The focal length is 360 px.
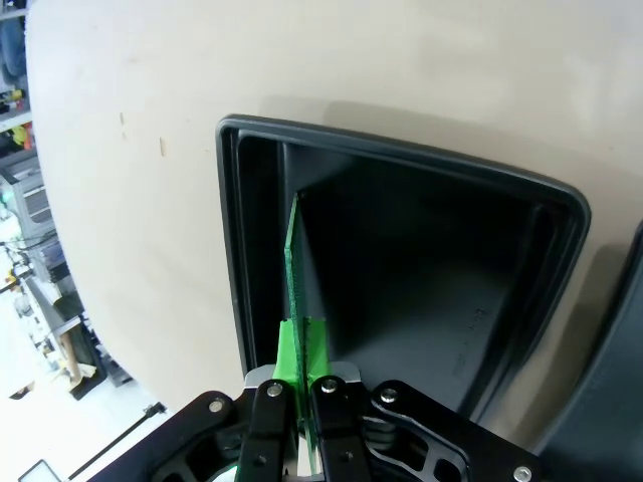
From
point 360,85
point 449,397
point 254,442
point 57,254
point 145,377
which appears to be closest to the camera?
point 254,442

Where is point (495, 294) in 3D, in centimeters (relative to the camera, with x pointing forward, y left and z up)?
(13.5, -6.9, -1.9)

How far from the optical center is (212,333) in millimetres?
281

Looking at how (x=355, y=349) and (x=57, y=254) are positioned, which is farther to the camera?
(x=57, y=254)

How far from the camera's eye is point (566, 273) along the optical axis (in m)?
0.091

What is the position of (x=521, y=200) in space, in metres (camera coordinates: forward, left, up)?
(0.114, -0.069, 0.017)

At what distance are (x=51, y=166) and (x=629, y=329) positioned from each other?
0.562 m

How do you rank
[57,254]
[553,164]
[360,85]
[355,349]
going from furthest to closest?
[57,254] > [355,349] > [360,85] > [553,164]

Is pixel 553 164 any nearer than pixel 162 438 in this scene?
No

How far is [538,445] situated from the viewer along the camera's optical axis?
0.150 metres

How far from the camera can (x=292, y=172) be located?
0.534ft

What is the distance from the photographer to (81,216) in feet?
1.177

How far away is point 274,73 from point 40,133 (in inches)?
16.50

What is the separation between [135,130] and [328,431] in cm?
23.7

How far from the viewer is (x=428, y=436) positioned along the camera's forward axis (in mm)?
86

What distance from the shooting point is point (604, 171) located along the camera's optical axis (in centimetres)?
9.5

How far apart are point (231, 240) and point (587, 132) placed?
0.149 metres

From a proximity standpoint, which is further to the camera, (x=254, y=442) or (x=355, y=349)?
(x=355, y=349)

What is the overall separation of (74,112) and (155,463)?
13.38 inches

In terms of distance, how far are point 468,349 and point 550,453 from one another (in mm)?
85

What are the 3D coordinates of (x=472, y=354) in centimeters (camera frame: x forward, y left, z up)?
(15.3, -6.8, -4.9)

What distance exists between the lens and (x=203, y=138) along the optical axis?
0.631 feet

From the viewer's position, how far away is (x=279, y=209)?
173 mm
